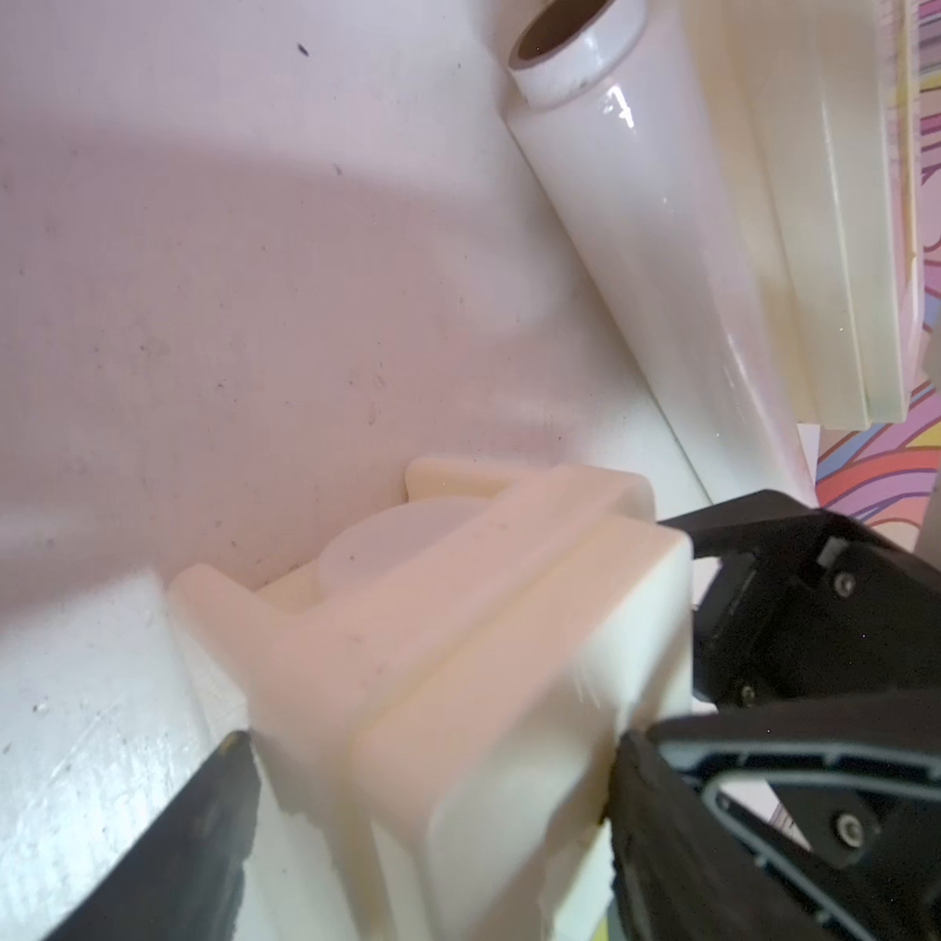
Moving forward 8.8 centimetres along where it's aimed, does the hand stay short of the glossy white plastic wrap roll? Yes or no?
yes
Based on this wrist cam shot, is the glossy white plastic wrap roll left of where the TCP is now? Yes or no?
no
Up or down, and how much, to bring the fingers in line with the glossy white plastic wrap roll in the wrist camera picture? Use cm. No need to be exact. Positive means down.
-10
